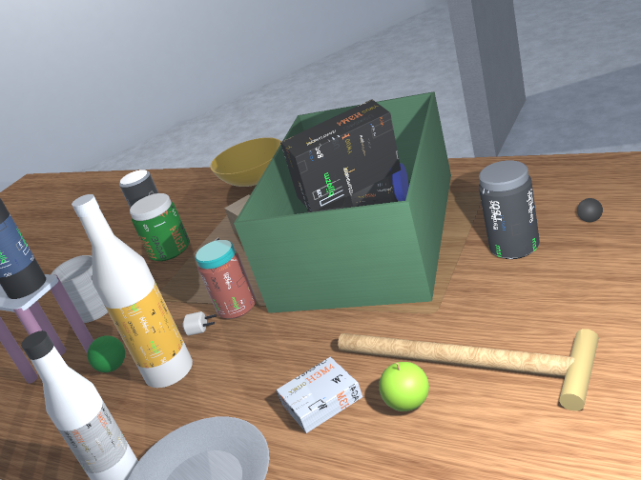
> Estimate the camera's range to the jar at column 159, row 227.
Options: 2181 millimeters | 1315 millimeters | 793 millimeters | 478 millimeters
1315 millimeters
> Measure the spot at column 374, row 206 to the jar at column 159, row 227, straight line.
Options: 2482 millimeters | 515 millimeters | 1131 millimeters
515 millimeters
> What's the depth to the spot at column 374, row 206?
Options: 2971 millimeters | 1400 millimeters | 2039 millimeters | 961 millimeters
961 millimeters
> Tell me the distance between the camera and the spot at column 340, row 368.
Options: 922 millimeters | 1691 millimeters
922 millimeters
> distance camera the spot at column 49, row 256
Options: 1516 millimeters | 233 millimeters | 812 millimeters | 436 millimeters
1516 millimeters
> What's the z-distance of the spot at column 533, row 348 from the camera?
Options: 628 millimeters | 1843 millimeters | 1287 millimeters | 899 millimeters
899 millimeters
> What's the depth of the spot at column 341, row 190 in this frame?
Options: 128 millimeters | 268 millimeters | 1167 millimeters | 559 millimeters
1167 millimeters
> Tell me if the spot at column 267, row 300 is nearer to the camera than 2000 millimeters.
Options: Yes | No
Yes
